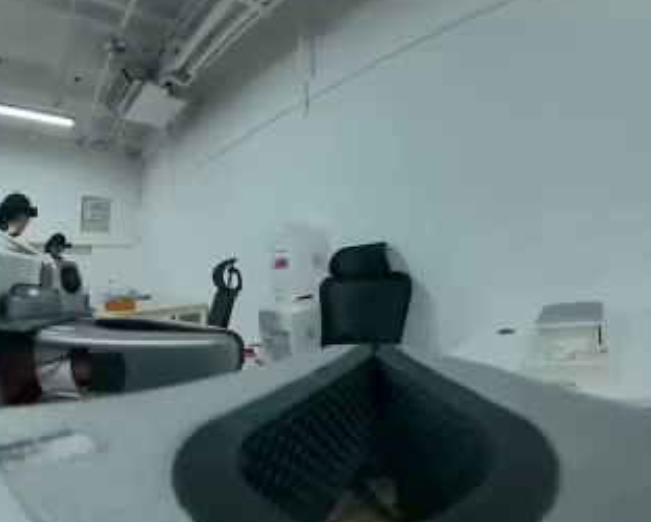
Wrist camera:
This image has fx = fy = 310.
- Which is closest to the camera between the point at (92,149) and the point at (524,297)?
- The point at (524,297)
- I'm checking: the point at (157,285) further than 8.5 m from the camera? (yes/no)
- No
- Nearer to camera: the point at (576,333), or the point at (441,117)?
- The point at (576,333)
- Guess how far the point at (558,28) is from the lens. Measure in m.
- Around 0.82 m
